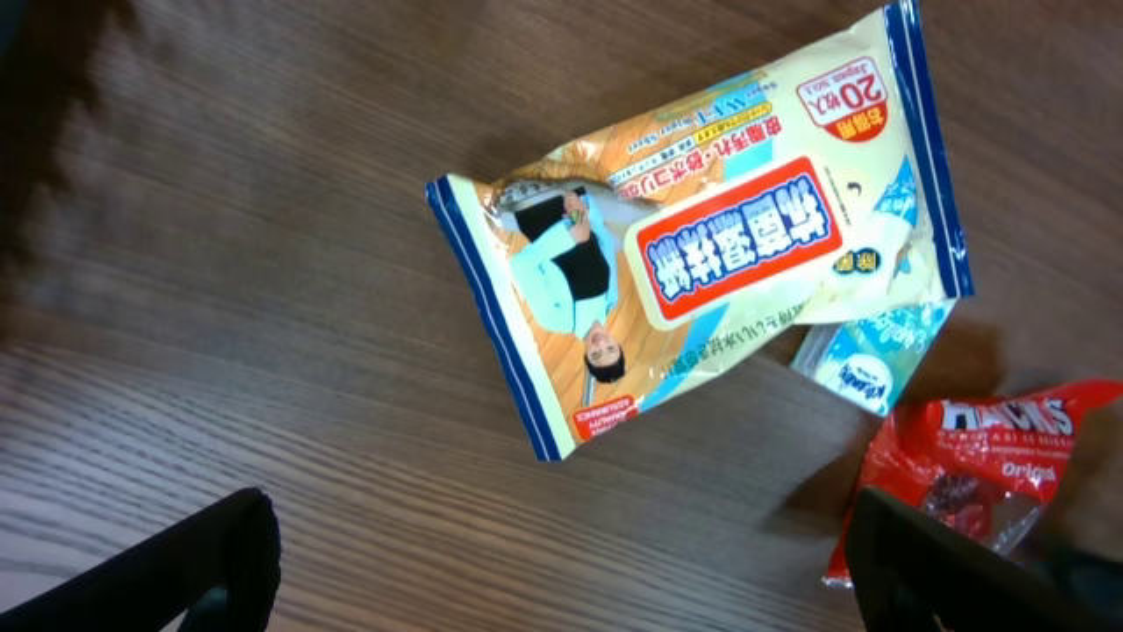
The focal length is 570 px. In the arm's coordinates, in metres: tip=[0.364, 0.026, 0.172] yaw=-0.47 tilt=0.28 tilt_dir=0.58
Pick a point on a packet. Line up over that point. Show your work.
Packet: pixel (743, 216)
Going straight down, the gripper lands at: (508, 323)
Offset right in the image ≈ 0.099 m
Offset up in the image ≈ 0.045 m
Image right, in the arm's axes = (cos(yaw), sin(yaw)) = (cos(-0.47), sin(-0.47)) = (0.892, -0.453)
Image up, in the arm's axes = (-sin(yaw), cos(yaw)) = (0.453, 0.892)
Move = offset right * image right + offset up * image up = 0.099 * (0.892, -0.453) + 0.045 * (0.453, 0.892) = (0.109, -0.005) m
New position = tip + move = (0.364, 0.026) + (0.109, -0.005) = (0.473, 0.021) m
Length of the move = sqrt(0.109^2 + (-0.005)^2) = 0.109 m
Lined up before the move (within 0.02 m)? 0.109 >= 0.02, so no
